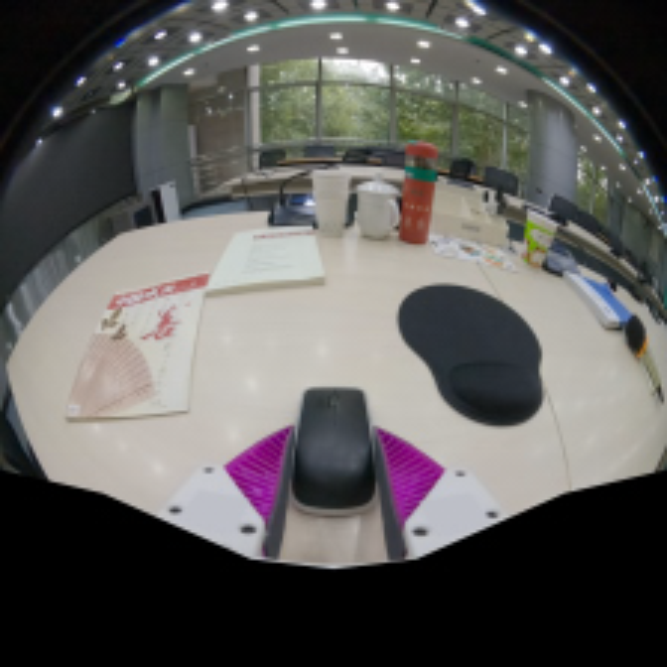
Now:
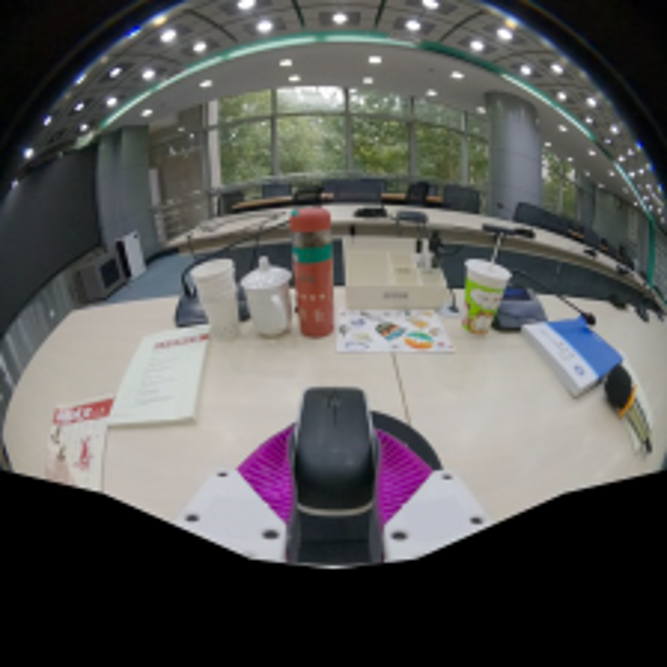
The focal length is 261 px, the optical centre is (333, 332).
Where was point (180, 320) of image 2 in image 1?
[277, 221]
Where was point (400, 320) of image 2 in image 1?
[475, 246]
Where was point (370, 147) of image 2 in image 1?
[409, 123]
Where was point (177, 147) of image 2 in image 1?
[213, 107]
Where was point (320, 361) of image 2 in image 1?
[424, 257]
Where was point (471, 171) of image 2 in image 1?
[509, 160]
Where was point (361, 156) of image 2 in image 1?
[400, 130]
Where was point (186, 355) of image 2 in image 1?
[296, 241]
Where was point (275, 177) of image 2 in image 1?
[318, 139]
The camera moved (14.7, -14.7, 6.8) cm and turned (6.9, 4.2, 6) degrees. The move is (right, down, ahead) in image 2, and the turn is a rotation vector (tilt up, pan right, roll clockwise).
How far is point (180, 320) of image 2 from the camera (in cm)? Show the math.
Match in image 1: (277, 221)
Lens distortion: too large to triangulate
Depth: about 51.6 cm
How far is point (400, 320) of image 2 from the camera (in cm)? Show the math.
Match in image 1: (475, 246)
Lens distortion: too large to triangulate
Depth: about 51.5 cm
